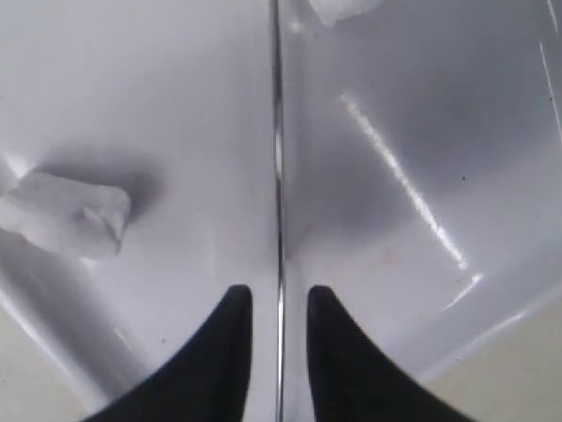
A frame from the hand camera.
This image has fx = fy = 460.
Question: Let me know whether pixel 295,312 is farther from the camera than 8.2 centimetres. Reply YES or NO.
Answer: YES

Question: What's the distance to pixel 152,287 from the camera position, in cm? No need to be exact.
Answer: 14 centimetres

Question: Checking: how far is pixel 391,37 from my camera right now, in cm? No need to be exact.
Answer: 14 centimetres

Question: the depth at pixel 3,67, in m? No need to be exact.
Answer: 0.11 metres

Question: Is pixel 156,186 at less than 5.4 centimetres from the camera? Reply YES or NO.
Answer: NO

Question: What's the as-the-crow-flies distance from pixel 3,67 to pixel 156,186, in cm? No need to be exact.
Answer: 5 centimetres

